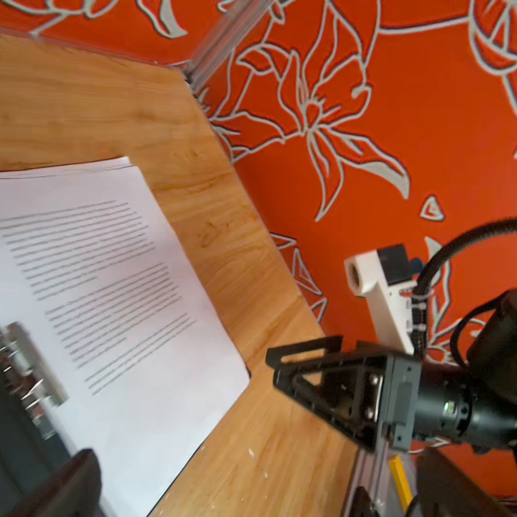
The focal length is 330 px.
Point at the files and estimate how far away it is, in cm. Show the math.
Position in the image: (96, 281)
Edges: (24, 355), (186, 255)
Apparent span = sqrt((186 - 24)**2 + (355 - 255)**2) = 190 px
Real span ~ 20.4 cm
Distance = focal length * real span / apparent span = 330 * 20.4 / 190 = 35.4 cm
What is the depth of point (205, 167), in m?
0.540
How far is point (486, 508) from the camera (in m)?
0.069
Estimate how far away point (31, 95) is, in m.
0.349
